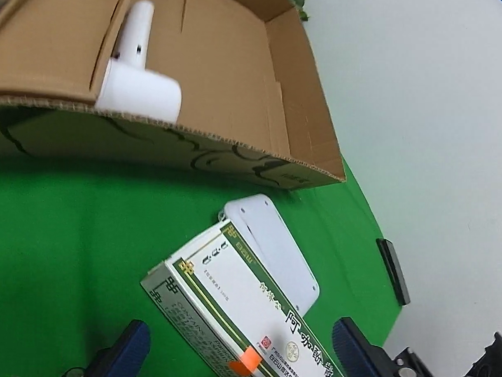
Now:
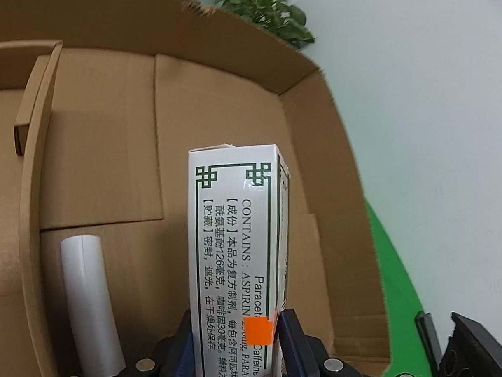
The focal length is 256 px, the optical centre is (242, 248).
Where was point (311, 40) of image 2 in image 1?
[305, 18]
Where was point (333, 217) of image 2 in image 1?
[292, 81]
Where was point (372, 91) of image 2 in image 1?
[350, 61]
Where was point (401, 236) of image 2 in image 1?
[365, 176]
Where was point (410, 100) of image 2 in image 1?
[381, 69]
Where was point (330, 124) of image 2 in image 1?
[296, 34]
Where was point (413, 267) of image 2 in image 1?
[375, 205]
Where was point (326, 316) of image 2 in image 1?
[285, 143]
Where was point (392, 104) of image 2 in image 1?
[365, 71]
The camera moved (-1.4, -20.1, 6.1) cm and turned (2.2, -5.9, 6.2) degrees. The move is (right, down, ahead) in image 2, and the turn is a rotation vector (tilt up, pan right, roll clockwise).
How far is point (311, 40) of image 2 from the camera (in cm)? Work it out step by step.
In image 1: (305, 18)
Lens distortion: too large to triangulate
Estimated depth ≈ 65.1 cm
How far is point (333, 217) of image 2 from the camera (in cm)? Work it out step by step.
In image 1: (292, 81)
Lens distortion: too large to triangulate
Estimated depth ≈ 24.0 cm
